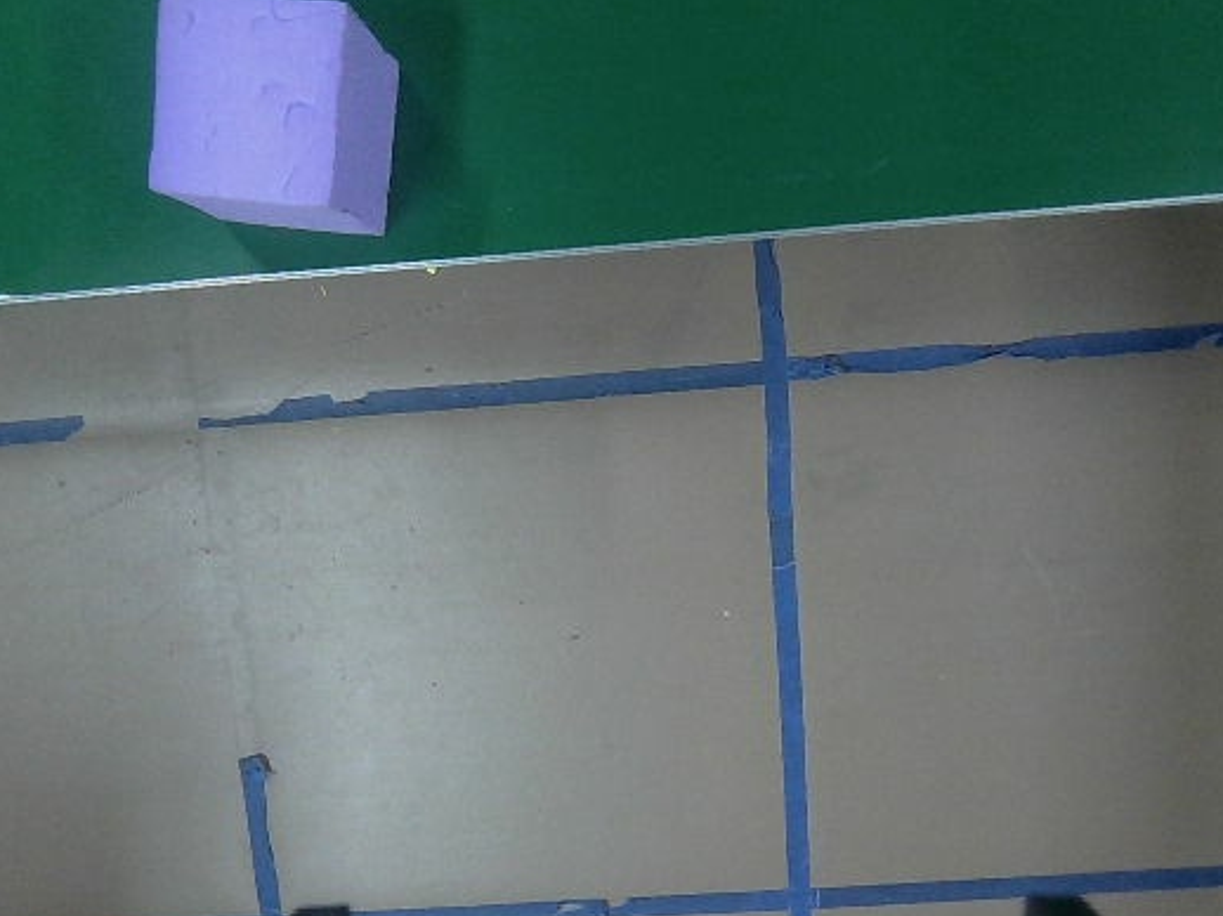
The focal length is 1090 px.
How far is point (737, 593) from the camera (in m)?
0.483
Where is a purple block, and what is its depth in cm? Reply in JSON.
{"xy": [275, 109], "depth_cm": 33.1}
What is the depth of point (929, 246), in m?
0.456
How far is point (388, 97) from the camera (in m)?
0.368
